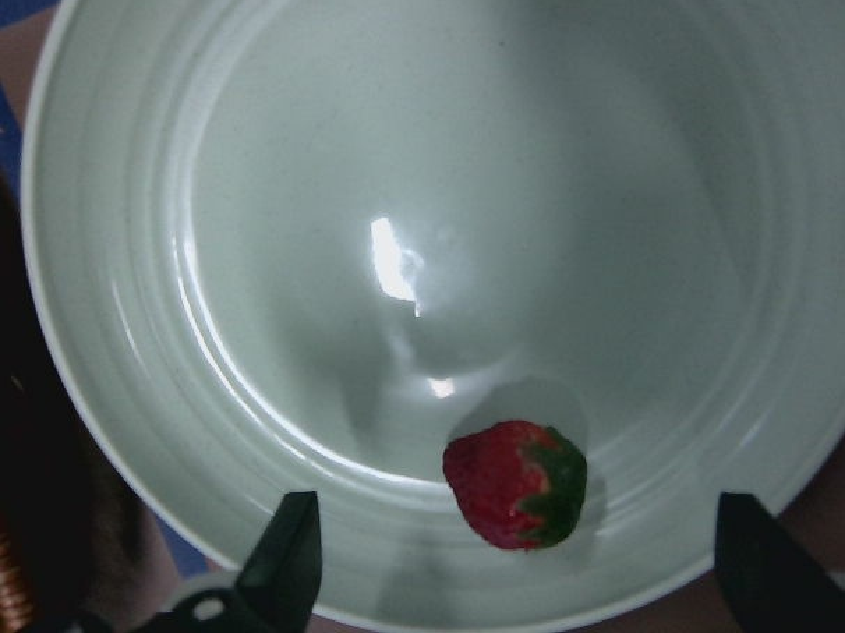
Q: How far from the tips of my gripper is the plate at <357, 215> in m? Format: JSON
A: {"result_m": 0.088}
